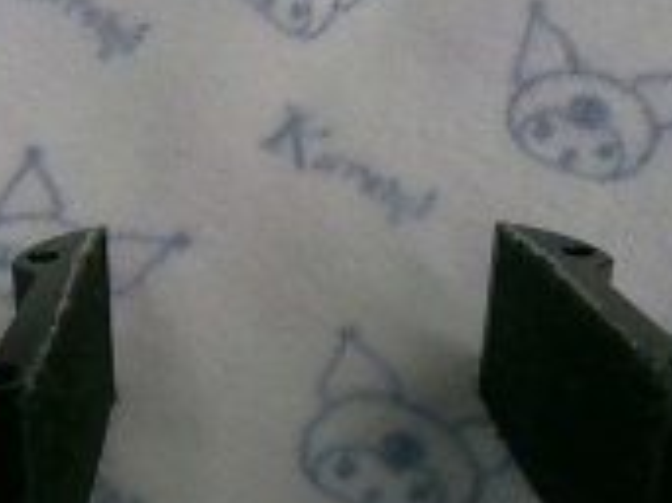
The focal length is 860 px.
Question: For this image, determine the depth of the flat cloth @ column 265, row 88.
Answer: 12.7 cm

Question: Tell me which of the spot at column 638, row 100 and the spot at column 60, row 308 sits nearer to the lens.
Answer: the spot at column 60, row 308

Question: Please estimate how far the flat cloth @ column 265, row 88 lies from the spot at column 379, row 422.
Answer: 5.2 cm

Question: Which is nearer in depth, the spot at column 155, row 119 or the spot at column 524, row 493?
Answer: the spot at column 524, row 493

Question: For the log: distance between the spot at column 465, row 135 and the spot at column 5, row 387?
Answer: 8.1 cm

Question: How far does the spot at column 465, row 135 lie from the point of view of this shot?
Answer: 12.7 cm

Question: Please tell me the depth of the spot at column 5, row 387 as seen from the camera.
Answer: 6.4 cm

